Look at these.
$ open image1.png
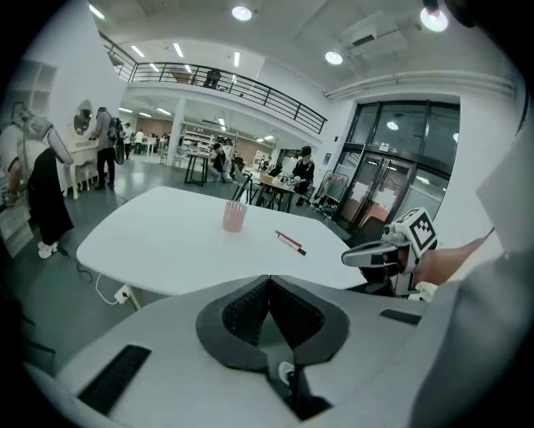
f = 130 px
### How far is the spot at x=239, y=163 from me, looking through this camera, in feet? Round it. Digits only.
15

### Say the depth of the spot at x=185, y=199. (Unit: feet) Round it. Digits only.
2

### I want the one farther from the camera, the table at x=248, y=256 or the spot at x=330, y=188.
spot at x=330, y=188

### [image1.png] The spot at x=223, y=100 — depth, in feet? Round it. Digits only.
10

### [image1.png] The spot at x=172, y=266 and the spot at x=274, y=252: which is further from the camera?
spot at x=274, y=252

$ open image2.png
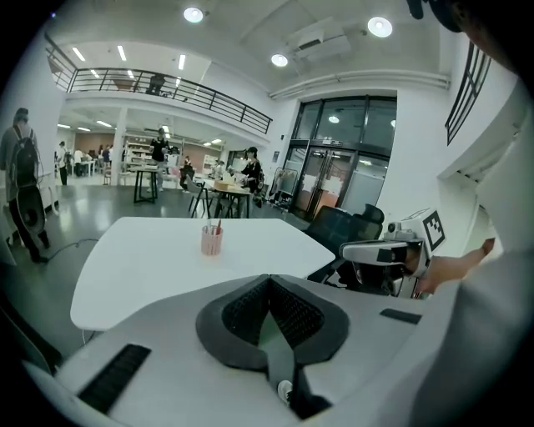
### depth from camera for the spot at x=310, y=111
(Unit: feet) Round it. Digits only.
13

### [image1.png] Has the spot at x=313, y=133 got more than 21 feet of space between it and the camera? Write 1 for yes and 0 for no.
0

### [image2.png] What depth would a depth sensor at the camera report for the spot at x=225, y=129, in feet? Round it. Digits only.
13

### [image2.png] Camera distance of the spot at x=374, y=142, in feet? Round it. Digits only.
8

